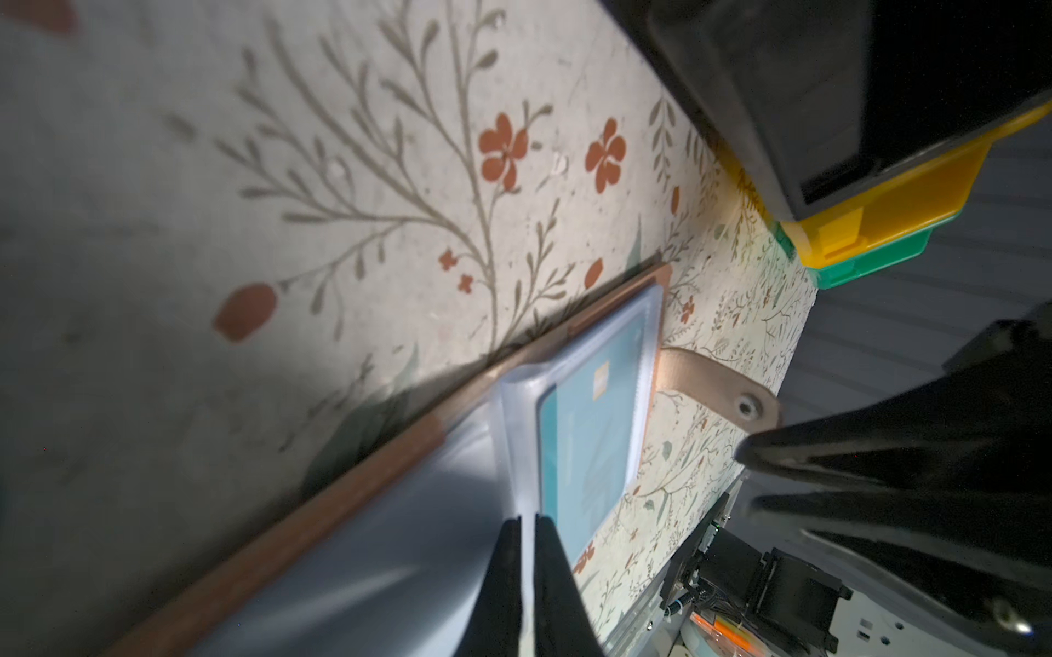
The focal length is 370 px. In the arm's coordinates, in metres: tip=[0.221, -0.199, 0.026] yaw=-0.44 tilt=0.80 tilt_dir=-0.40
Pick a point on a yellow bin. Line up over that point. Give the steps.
Yellow bin: pixel (907, 203)
Spot straight below the gripper: (482, 504)
Gap right in the picture ≈ 0.246 m
Gap up in the picture ≈ 0.060 m
Picture right, in the arm's axes = (cos(yaw), sin(yaw)) = (cos(-0.44), sin(-0.44)) = (0.905, -0.426)
Picture up, in the arm's axes = (-sin(yaw), cos(yaw)) = (0.426, 0.905)
Move = gap right * picture right + gap up * picture up = 0.246 * (0.905, -0.426) + 0.060 * (0.426, 0.905) = (0.248, -0.050) m
Goal = tip + move = (0.221, -0.199) + (0.248, -0.050) = (0.469, -0.249) m
Distance to move = sqrt(0.248^2 + (-0.050)^2) = 0.253 m
Lined up to begin with (within 0.02 m)? 0.253 >= 0.02, so no
